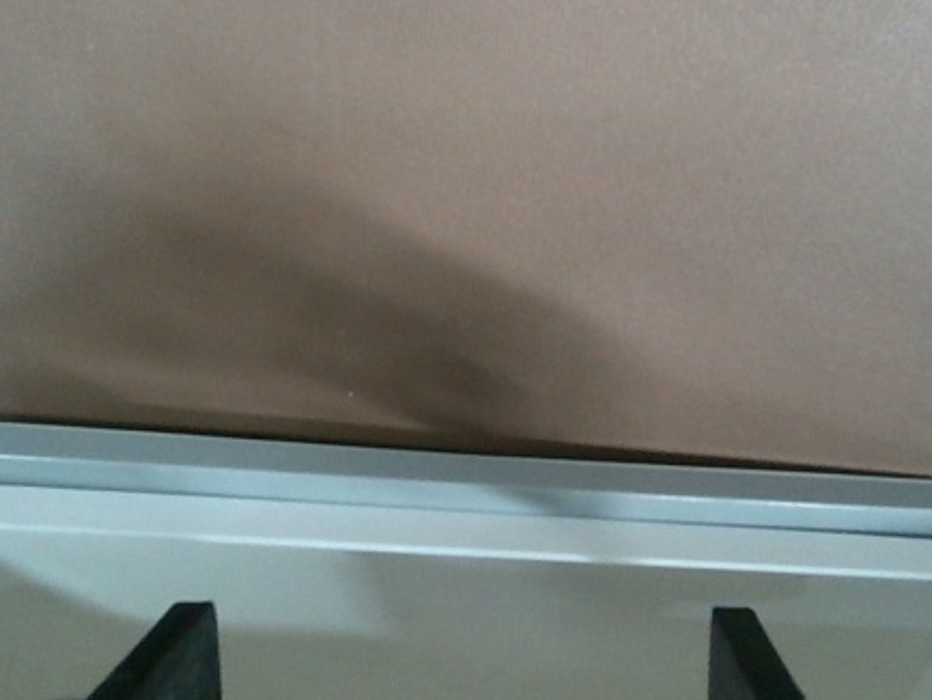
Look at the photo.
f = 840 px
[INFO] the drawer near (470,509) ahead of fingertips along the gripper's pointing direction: 21 millimetres
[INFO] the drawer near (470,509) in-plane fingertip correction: 0 millimetres to the right, 23 millimetres up
